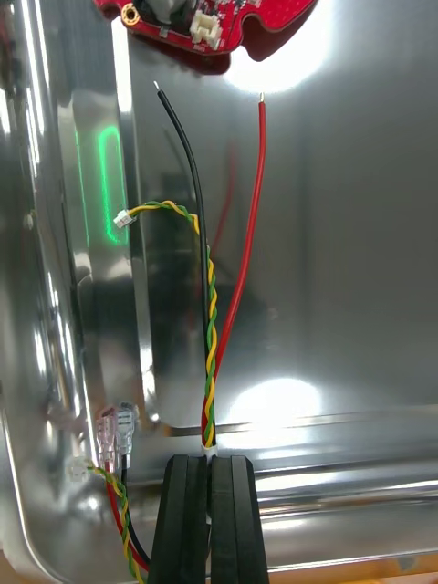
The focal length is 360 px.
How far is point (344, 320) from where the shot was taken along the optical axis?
15.0 centimetres

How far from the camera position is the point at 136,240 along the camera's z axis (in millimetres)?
136

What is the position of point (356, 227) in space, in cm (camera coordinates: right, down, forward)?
(5.7, -2.5, 14.2)

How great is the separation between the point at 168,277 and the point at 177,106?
0.06 metres

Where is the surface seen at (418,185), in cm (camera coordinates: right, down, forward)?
(8.1, -4.2, 14.0)

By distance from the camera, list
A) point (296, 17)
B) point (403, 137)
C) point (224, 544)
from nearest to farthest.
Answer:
point (224, 544), point (296, 17), point (403, 137)

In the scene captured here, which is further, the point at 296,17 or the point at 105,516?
the point at 105,516

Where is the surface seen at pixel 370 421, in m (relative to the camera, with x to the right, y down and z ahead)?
(0.072, 0.058, 0.161)

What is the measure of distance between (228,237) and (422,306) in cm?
8.8

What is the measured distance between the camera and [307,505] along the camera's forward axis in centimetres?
15.8

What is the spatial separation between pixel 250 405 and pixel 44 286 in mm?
96

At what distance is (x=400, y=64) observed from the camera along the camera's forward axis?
13.0 cm

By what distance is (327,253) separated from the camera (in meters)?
0.14

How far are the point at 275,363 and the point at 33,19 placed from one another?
151 mm

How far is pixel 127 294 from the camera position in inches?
5.54

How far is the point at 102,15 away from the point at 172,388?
13.8 centimetres

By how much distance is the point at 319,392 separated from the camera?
0.513 feet

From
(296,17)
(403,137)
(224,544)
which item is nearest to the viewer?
(224,544)

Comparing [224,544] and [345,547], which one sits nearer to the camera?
[224,544]

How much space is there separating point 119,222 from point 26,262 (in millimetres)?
36

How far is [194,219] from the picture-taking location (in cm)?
13.5

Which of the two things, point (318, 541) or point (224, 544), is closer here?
point (224, 544)

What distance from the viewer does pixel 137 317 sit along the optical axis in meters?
0.14
